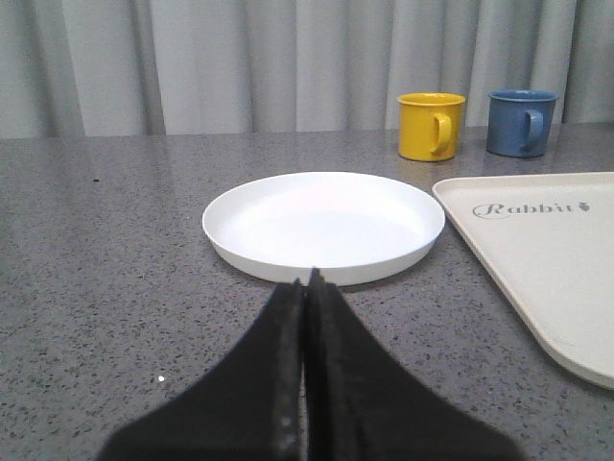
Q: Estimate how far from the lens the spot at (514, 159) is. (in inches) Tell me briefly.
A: Around 21.7 inches.
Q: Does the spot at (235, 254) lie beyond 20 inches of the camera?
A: no
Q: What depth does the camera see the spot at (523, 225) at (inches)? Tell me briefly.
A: 14.8 inches.
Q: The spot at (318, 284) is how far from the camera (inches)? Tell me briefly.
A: About 4.6 inches from the camera.
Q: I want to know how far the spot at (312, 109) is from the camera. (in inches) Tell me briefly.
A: 28.2 inches, roughly.
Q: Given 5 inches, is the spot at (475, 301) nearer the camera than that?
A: no
